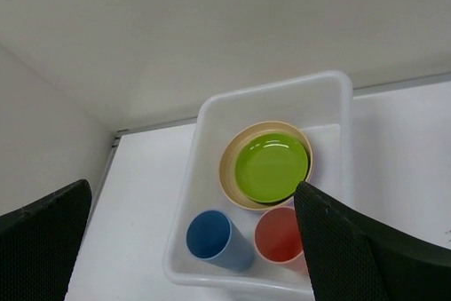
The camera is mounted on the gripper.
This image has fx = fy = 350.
left or right of the jaws: the pink-red cup
right
Looking down the gripper's axis, how far ahead of the tips is the pink-red cup?
approximately 14.3 centimeters
